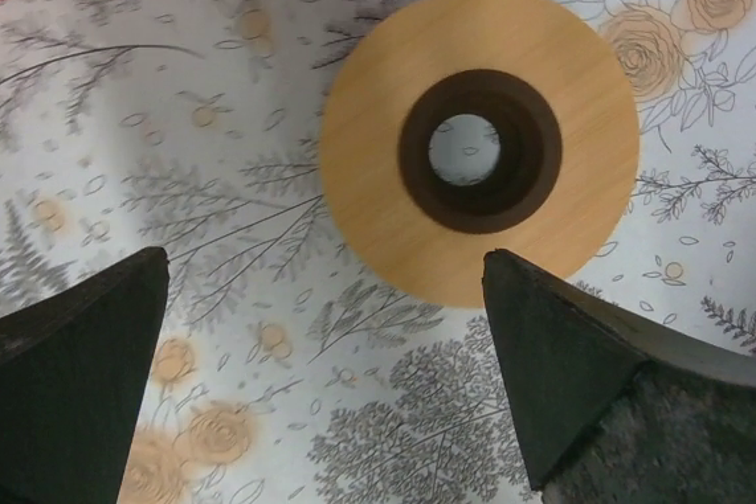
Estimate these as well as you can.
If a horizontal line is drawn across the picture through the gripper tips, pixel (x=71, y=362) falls below it.
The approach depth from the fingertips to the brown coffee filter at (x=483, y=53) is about 9.0cm.
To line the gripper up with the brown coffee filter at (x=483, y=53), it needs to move 5.7cm right.
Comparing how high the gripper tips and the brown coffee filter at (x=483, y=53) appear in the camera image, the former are lower.
